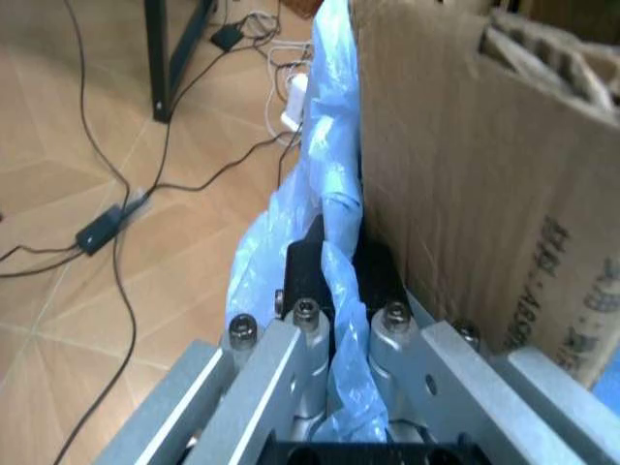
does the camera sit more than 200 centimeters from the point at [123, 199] No
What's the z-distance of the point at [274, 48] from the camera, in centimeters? 160.3 centimeters
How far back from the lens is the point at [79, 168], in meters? 0.981 meters
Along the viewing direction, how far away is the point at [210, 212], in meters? 1.041 meters
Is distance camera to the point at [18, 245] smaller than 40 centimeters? No
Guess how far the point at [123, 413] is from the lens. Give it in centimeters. 71.6 centimeters
